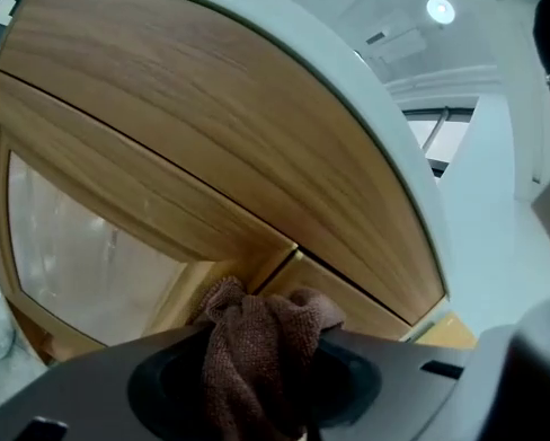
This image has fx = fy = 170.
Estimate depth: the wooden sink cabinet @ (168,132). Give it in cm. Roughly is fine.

approx. 6 cm

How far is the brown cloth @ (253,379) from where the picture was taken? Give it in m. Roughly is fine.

approx. 0.06 m

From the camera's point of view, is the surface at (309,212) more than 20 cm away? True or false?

false

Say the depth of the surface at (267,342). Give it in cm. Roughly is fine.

approx. 7 cm

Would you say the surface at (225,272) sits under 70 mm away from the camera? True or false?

false

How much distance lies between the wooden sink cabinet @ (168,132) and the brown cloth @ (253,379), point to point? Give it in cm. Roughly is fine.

approx. 12 cm

